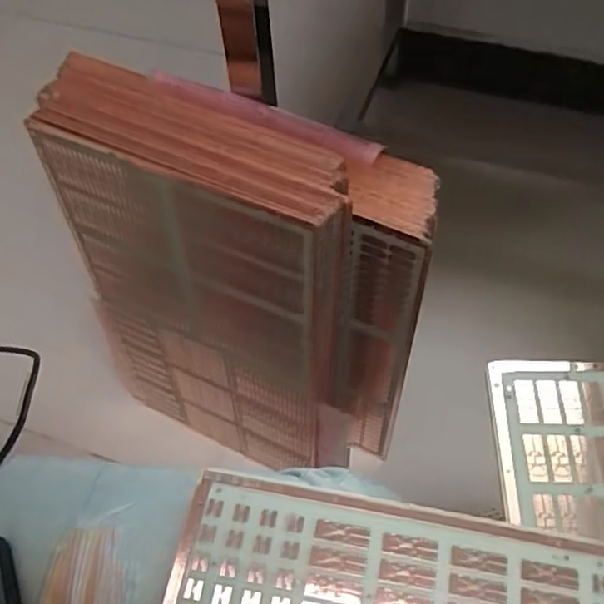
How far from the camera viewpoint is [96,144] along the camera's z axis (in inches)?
17.95

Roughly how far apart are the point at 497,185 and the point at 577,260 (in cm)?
15.3

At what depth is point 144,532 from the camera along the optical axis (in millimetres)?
304

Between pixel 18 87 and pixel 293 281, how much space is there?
32.14 inches

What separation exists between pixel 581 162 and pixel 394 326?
69.9 cm

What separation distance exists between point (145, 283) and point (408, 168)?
252mm

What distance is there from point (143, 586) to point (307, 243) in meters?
0.229

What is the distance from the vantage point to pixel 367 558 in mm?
278

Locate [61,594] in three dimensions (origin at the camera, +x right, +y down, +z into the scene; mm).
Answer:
(-112, 136, 297)

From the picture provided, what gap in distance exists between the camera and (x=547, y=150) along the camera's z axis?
1.087m

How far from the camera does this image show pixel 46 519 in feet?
1.071

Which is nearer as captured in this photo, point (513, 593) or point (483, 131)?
point (513, 593)

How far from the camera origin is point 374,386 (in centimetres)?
65.1

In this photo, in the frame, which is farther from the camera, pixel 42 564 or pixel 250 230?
pixel 250 230

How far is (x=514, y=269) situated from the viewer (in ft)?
2.872

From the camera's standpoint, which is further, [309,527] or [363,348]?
[363,348]

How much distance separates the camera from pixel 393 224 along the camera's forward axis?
47.1 centimetres

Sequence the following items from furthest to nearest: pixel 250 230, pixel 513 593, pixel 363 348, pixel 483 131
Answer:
pixel 483 131, pixel 363 348, pixel 250 230, pixel 513 593

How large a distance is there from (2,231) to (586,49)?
45.98 inches

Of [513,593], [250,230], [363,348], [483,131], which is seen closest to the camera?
[513,593]

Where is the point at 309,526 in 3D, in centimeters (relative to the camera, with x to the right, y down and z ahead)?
(0.4, 10.1, 28.7)

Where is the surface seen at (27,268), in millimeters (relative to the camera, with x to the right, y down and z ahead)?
(-525, -65, 1219)

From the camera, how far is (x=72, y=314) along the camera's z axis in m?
1.228
